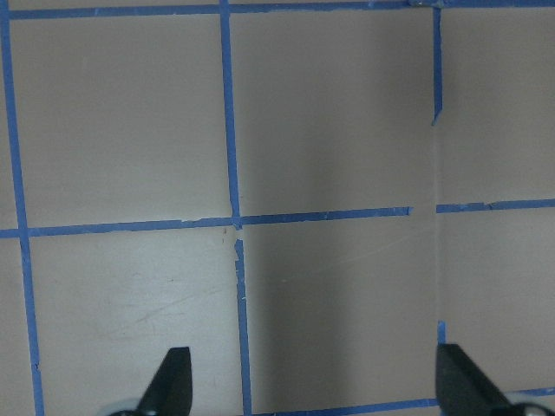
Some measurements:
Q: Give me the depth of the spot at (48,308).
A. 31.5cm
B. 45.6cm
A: B
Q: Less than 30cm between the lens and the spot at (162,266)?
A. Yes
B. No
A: B
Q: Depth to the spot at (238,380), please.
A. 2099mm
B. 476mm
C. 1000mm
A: B
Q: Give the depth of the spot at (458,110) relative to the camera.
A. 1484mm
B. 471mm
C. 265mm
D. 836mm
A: B
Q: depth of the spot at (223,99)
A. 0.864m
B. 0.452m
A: B
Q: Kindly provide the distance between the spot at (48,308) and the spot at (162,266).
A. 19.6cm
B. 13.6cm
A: B
